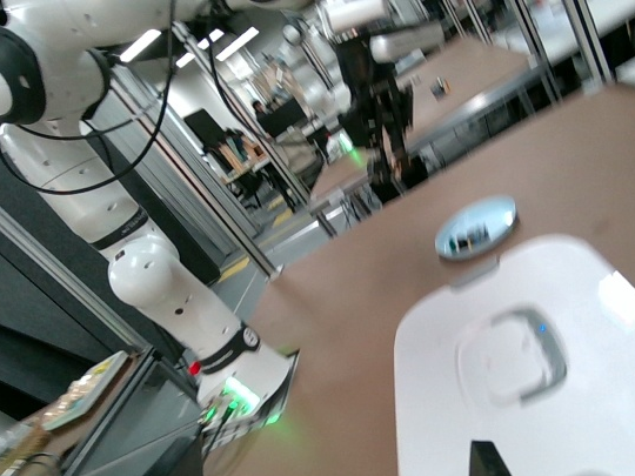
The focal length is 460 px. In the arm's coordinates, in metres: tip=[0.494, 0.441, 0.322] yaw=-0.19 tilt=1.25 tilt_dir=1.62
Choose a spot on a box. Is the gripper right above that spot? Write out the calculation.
Box: at (568, 411)
Going straight down, the gripper lands: below the picture
Offset right in the picture ~ 0.065 m
Offset up in the picture ~ 0.127 m
Picture right, in the arm's axes = (cos(yaw), sin(yaw)) = (cos(-0.19), sin(-0.19)) = (0.982, -0.189)
Picture up, in the arm's axes = (-sin(yaw), cos(yaw)) = (0.189, 0.982)
Move = offset right * picture right + offset up * picture up = 0.065 * (0.982, -0.189) + 0.127 * (0.189, 0.982) = (0.088, 0.112) m
Target = tip + move = (0.494, 0.441) + (0.088, 0.112) = (0.582, 0.553) m
Length of the move = sqrt(0.088**2 + 0.112**2) = 0.142 m
Lined up (within 0.02 m)? 0.142 >= 0.02, so no
